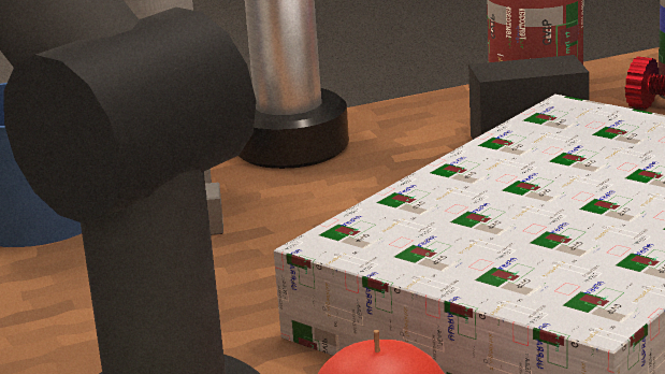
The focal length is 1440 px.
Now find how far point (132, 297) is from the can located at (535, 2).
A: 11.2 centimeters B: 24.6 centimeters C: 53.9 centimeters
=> C
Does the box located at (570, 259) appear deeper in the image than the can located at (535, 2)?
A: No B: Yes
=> A
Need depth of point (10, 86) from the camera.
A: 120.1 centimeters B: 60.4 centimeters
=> B
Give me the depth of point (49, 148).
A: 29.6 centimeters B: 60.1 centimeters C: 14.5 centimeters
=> B
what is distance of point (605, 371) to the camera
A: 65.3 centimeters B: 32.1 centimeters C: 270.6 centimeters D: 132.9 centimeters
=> A
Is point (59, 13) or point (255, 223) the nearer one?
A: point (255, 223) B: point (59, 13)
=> B
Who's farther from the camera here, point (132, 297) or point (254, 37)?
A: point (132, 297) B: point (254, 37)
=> B
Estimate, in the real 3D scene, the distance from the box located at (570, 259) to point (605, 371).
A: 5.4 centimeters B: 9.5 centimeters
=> B
